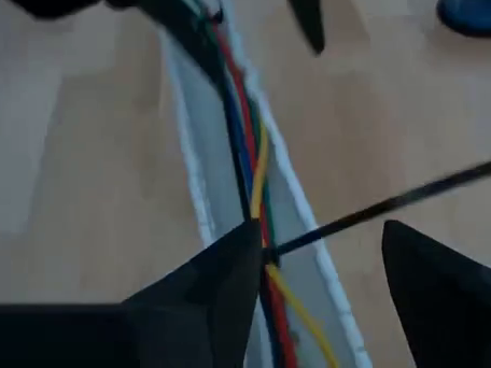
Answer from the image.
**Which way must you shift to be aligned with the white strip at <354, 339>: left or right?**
right

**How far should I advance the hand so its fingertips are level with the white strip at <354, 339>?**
about 4 centimeters

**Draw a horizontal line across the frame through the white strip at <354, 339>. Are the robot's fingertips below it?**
no

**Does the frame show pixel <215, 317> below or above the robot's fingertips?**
below

